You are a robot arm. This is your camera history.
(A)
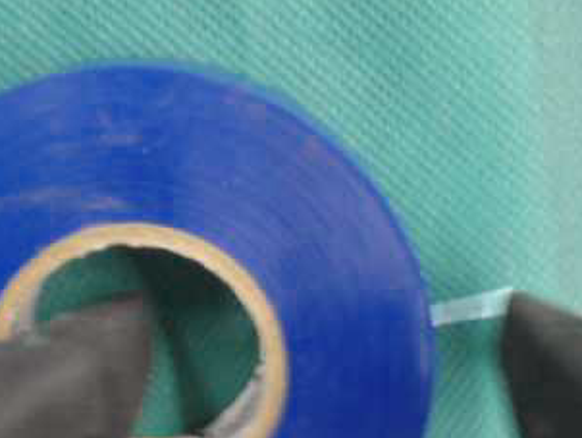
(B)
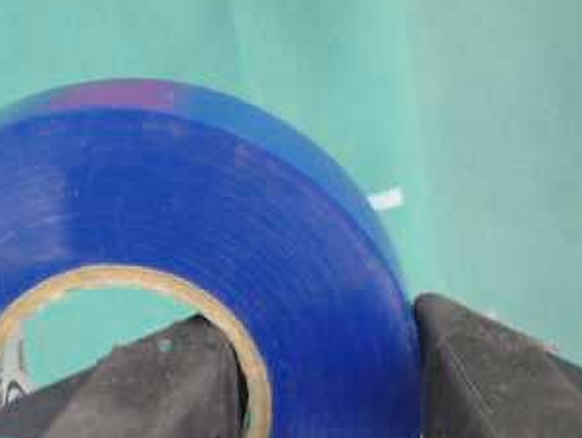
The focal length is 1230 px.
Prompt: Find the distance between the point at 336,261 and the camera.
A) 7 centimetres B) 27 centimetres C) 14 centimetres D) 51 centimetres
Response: C

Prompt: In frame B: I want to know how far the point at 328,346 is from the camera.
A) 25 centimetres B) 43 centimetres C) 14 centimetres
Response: C

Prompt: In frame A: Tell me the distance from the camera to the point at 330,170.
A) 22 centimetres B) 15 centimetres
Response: B

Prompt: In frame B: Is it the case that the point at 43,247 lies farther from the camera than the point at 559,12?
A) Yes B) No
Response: B

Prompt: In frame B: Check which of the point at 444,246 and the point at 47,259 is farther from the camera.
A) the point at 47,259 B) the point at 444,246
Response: B

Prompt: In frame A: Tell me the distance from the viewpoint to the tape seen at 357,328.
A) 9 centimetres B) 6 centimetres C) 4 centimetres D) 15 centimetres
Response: D

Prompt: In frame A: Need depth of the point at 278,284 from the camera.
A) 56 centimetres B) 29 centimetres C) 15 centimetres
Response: C

